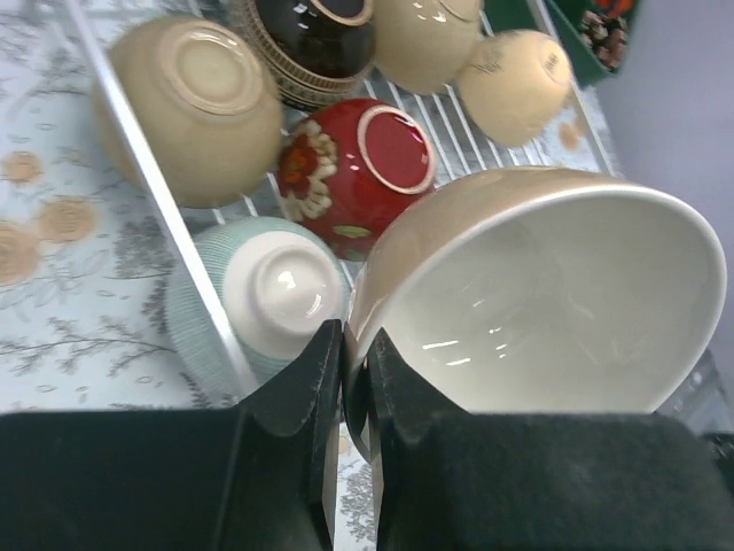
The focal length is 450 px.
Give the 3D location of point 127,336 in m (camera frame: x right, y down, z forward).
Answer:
(-0.144, 0.036, 0.280)

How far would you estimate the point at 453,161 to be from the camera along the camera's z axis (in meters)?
0.464

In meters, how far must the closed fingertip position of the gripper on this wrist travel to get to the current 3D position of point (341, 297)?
0.102

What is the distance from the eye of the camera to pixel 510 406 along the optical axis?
0.569ft

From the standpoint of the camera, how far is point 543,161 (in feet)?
1.792

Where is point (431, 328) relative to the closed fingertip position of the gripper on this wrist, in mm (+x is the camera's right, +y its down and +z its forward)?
(33, 3, 43)

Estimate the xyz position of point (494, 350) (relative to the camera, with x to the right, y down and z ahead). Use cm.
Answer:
(5.8, 3.0, 19.1)

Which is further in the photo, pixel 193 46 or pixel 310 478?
pixel 193 46

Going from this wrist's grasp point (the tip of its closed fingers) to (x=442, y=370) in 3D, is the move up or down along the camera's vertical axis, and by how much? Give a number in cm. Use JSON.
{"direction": "down", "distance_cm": 1.9}

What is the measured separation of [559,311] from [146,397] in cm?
24.3

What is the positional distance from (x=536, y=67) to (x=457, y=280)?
295mm

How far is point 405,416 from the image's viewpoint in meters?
0.075

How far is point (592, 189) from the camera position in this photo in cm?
10.2

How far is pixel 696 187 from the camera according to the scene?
61.1 centimetres

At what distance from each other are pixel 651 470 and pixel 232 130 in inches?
9.59

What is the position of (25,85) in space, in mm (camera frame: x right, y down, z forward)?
(-208, -121, 278)

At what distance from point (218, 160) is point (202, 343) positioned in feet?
0.325

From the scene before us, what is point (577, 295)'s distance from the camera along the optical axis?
173mm

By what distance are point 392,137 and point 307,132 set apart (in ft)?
0.175

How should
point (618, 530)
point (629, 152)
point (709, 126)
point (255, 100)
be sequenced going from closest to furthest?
point (618, 530) → point (255, 100) → point (709, 126) → point (629, 152)

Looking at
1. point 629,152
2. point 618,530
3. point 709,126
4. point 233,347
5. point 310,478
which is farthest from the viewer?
point 629,152

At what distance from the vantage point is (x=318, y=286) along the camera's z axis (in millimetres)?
241

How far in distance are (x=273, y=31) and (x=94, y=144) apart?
0.137m

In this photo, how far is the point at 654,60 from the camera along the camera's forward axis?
61.4 cm

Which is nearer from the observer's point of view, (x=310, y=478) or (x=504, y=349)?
(x=310, y=478)

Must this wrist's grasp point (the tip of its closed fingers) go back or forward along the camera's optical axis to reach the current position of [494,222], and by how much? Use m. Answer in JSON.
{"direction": "back", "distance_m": 0.050}

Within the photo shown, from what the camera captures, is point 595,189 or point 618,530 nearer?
point 618,530
